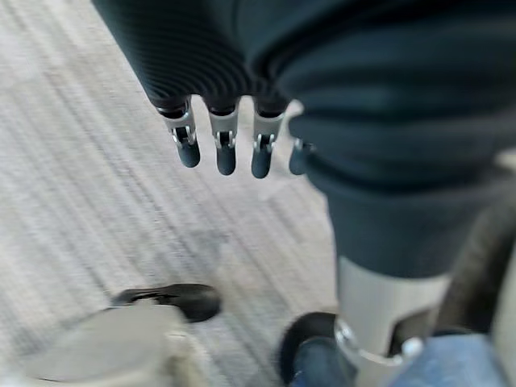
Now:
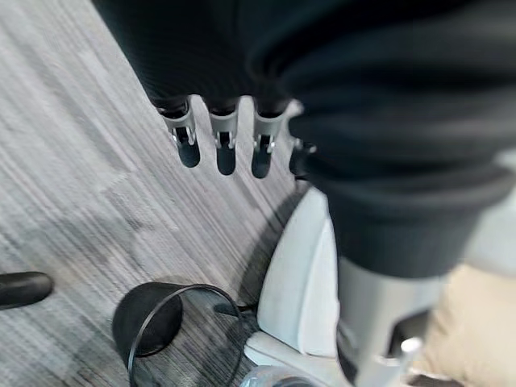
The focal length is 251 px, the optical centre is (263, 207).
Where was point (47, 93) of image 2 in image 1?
hidden
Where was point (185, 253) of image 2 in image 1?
hidden
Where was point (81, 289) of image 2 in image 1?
[246, 309]
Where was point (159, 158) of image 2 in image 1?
hidden
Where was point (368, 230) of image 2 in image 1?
on the gripper
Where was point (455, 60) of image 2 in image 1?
on the gripper
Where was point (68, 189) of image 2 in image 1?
[237, 196]
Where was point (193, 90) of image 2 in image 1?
on the gripper
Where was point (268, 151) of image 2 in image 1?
on the gripper
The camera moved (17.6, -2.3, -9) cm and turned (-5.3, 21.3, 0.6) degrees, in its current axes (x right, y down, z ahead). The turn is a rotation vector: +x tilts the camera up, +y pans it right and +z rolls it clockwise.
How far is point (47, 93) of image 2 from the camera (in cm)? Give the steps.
Match in image 1: hidden, so can't triangulate
Estimated depth: about 50.3 cm
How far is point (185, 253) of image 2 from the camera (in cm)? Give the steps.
Match in image 1: hidden, so can't triangulate
Estimated depth: about 63.9 cm
